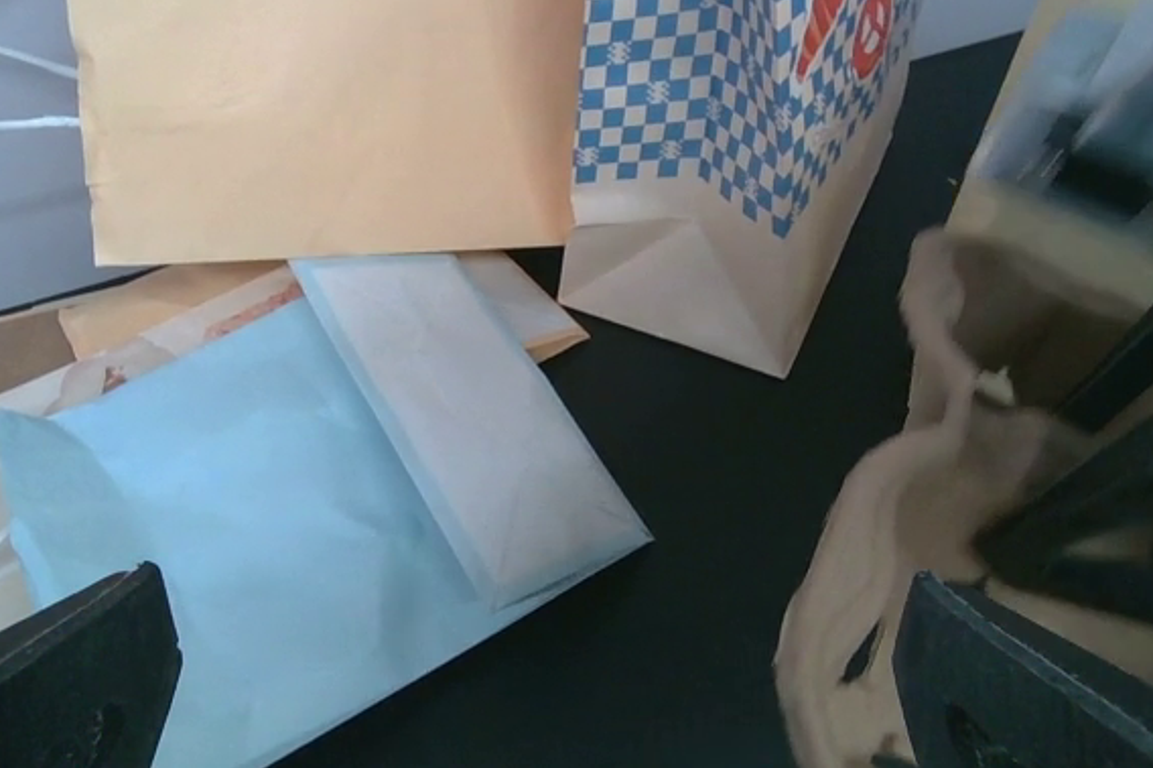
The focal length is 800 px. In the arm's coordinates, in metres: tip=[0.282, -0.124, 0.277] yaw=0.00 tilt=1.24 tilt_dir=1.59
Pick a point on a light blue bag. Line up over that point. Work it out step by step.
Light blue bag: pixel (242, 468)
Spot straight below the gripper: below the picture
Error right in the picture ≈ -0.159 m
Error up in the picture ≈ 0.187 m
Picture right, in the arm's axes = (cos(yaw), sin(yaw)) = (cos(0.00), sin(0.00)) = (1.000, 0.000)
Picture up, in the arm's axes = (-sin(yaw), cos(yaw)) = (0.000, 1.000)
Move = error right × picture right + error up × picture up = -0.159 × (1.000, 0.000) + 0.187 × (0.000, 1.000) = (-0.159, 0.187) m
New position = tip + move = (0.282, -0.124) + (-0.159, 0.187) = (0.123, 0.063) m
Distance to move = √((-0.159)² + 0.187²) = 0.245 m
Already lined up (within 0.02 m)? 0.245 ≥ 0.02, so no
